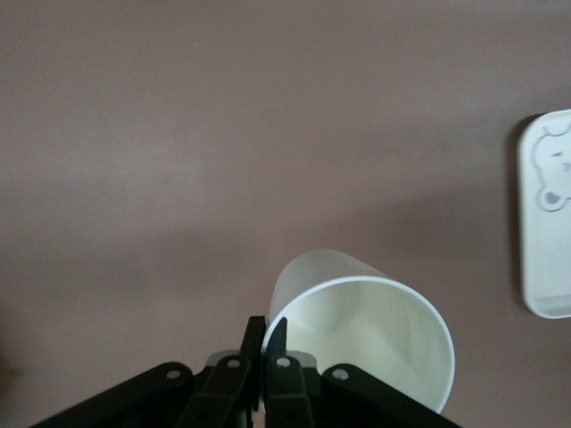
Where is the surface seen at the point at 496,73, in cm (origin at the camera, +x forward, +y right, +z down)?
(34.3, 20.8, -14.4)

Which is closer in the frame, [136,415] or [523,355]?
[136,415]

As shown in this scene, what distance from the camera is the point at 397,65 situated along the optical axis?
13.49 inches

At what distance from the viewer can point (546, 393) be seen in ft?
1.328

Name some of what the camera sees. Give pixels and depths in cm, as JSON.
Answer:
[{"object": "cup", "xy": [357, 339], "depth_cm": 20.9}]

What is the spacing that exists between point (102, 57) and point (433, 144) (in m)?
0.348

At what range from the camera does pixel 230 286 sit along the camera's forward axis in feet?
1.267

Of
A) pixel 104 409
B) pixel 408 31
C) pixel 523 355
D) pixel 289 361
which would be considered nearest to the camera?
pixel 104 409

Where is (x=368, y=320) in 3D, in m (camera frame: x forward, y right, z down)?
(0.211, 0.049, 0.063)

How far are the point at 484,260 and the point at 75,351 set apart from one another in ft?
1.575

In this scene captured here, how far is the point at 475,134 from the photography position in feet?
1.159

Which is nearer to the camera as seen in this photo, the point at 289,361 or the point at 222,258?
the point at 289,361

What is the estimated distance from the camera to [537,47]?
13.30 inches

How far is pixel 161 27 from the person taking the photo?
339 millimetres

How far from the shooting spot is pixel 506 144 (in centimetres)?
35.5

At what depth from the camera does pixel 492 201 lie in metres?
0.365

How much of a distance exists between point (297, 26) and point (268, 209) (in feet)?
0.608
